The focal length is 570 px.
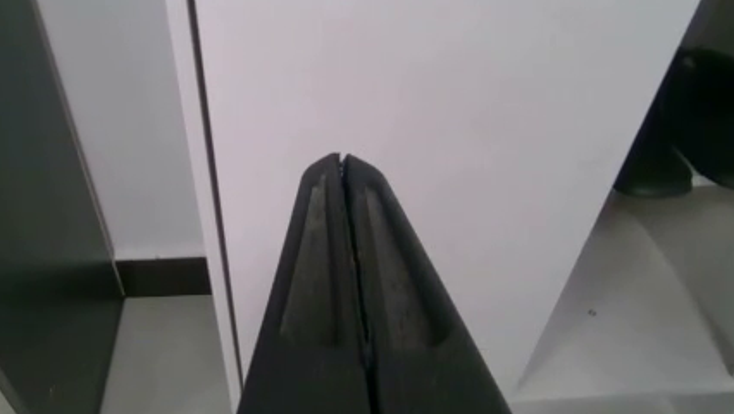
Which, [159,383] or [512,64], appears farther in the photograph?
[159,383]

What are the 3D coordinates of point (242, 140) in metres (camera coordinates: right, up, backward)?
(-0.064, 0.033, -0.277)

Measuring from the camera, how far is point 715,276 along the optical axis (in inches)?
22.23

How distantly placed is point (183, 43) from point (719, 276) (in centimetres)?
53.7

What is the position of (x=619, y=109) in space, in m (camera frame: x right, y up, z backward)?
(0.128, 0.050, -0.303)

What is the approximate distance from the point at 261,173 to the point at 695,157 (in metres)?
0.335

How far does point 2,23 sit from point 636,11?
16.66 inches

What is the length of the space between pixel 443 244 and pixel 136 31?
1.122ft

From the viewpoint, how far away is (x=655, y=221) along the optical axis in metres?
0.659

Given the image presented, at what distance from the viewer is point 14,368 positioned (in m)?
0.403

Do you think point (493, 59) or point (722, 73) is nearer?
point (493, 59)

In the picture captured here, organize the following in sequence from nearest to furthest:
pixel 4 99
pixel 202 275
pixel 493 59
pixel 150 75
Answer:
pixel 493 59 < pixel 4 99 < pixel 150 75 < pixel 202 275

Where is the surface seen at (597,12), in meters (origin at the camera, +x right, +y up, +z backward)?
(0.102, 0.087, -0.264)

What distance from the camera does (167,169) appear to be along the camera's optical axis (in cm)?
59.2

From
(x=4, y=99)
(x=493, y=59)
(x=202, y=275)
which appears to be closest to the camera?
(x=493, y=59)

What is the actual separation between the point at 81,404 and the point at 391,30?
0.499m

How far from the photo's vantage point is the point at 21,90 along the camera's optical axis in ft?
1.396

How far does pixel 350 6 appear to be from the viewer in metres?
0.241

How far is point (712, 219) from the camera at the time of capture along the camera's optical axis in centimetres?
57.2

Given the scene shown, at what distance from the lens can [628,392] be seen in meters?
0.525

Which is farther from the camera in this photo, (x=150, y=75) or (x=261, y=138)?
(x=150, y=75)

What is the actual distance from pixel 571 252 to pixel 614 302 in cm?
25.7

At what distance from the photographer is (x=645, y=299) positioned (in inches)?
23.58
